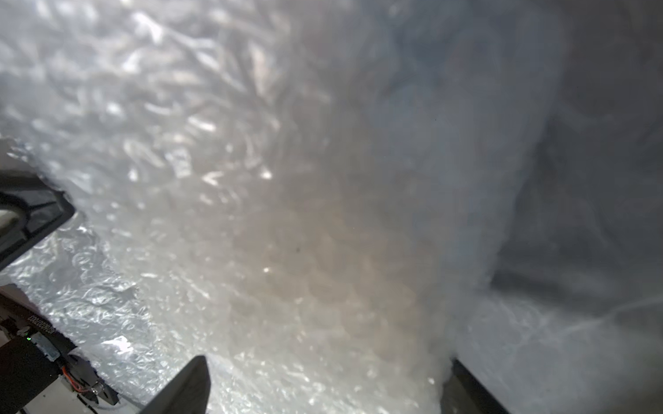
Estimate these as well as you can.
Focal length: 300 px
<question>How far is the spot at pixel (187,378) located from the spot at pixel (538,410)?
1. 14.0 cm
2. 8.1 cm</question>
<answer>1.</answer>
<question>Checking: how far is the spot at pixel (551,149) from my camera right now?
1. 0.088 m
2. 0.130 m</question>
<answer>1.</answer>
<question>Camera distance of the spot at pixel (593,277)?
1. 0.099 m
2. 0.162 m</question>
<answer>1.</answer>
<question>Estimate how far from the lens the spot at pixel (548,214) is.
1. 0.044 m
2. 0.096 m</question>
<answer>2.</answer>
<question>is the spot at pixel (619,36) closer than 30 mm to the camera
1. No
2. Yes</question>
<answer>1.</answer>
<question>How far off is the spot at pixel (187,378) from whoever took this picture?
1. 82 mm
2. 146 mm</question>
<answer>1.</answer>
